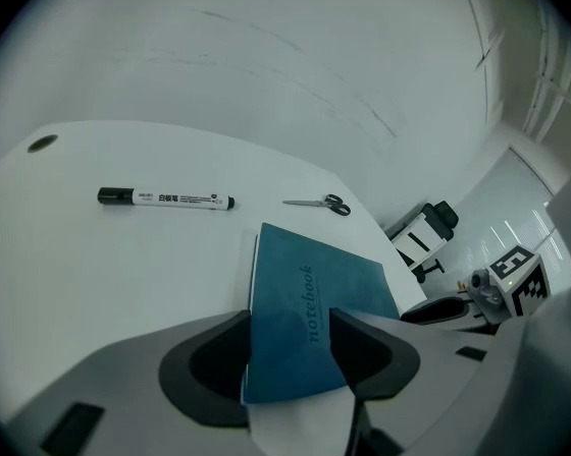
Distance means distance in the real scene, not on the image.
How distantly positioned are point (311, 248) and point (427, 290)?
2.183 metres

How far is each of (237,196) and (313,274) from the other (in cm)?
14.5

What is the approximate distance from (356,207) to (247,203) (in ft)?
1.062

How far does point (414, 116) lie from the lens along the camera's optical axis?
0.606 m

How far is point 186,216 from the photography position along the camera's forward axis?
14.9 centimetres

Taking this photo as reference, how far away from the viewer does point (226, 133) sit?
1.620ft

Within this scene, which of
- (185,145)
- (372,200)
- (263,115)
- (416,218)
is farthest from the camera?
(372,200)

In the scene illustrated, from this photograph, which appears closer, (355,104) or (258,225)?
(258,225)

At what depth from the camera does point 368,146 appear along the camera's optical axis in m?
0.711

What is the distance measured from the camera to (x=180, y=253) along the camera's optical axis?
0.399ft

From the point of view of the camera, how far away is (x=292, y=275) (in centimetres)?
12.5

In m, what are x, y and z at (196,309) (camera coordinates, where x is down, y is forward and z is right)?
(0.061, 0.099, -0.068)

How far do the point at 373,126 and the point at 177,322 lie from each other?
0.941m

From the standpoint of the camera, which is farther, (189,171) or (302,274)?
(189,171)

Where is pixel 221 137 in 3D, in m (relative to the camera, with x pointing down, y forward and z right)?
(-0.211, 0.320, -0.149)

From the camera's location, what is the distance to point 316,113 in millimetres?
528

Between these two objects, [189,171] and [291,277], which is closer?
[291,277]

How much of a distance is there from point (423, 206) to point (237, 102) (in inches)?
89.37

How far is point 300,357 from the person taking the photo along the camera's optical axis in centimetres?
9.2

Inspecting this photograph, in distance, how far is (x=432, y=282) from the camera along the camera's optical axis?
1291 mm

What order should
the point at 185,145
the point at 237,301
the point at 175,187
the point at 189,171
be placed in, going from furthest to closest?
the point at 185,145 > the point at 189,171 > the point at 175,187 > the point at 237,301

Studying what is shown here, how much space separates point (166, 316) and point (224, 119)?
58.6cm

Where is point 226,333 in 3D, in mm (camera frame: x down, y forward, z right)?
(49, 61, -28)
